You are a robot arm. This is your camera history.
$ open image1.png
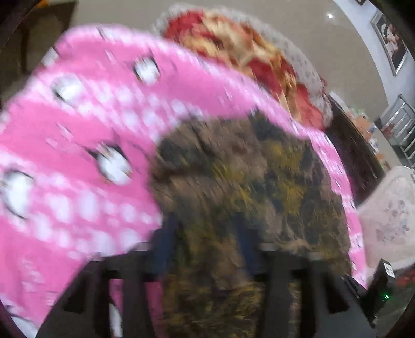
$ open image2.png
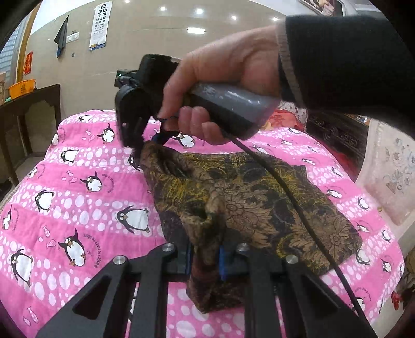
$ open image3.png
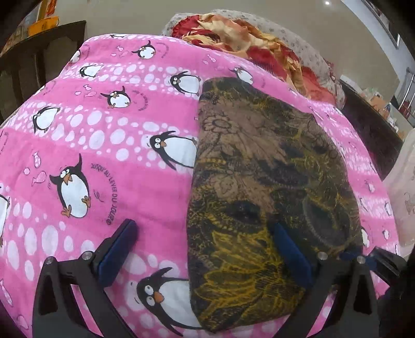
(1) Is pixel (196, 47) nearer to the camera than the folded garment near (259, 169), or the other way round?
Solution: The folded garment near (259, 169), it seems.
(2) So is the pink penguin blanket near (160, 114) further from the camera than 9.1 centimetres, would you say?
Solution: yes
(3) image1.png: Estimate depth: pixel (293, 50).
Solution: Its depth is about 61.7 centimetres.
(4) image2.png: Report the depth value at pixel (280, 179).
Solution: Approximately 29.8 centimetres.
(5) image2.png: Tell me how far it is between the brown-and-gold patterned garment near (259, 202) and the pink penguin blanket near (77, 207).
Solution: Around 30.3 centimetres.
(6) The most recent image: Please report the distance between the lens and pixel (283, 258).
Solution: Approximately 8.4 centimetres.
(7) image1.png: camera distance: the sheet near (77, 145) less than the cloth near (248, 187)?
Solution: yes
